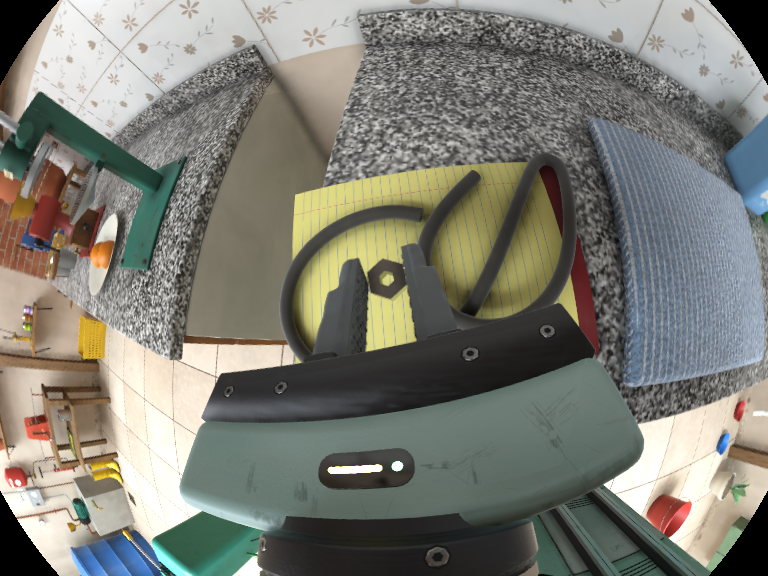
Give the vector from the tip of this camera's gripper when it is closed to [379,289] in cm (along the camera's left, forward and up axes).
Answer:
(0.3, -0.3, -1.4)

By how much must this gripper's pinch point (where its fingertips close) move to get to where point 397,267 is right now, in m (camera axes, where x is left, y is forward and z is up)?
(-0.008, -0.003, -0.001)

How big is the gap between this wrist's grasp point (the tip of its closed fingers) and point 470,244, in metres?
0.115

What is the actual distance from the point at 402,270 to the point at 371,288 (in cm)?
2.1

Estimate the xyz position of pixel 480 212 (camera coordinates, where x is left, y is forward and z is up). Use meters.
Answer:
(-0.093, 0.234, 0.073)

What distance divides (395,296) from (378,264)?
2.1 cm

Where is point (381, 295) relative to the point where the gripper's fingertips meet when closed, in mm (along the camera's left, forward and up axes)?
(1, -4, -17)

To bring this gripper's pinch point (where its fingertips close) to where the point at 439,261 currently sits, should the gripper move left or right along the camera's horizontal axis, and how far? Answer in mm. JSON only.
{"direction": "right", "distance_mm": 50}

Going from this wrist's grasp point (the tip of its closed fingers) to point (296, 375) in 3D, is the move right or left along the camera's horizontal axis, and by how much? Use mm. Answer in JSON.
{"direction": "left", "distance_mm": 24}

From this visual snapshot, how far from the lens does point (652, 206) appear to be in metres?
0.180

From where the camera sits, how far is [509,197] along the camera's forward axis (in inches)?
9.11

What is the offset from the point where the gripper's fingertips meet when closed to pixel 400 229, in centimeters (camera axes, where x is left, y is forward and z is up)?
(-1.6, 9.2, 4.3)

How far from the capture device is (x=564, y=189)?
201mm

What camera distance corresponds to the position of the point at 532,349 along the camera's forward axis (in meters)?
0.053

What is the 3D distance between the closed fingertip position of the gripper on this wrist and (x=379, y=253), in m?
0.094

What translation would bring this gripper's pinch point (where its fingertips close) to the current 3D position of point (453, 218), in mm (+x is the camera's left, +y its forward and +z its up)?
(-66, 85, 53)

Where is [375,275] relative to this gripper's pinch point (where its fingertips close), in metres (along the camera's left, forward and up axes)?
(0.005, -0.001, -0.006)

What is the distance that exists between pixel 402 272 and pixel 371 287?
2.0cm

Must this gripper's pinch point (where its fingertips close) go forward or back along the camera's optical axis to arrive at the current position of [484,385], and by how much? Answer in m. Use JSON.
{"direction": "back", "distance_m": 0.102}

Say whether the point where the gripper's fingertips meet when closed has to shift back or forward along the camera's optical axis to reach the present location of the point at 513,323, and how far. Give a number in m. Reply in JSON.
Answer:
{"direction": "back", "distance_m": 0.091}
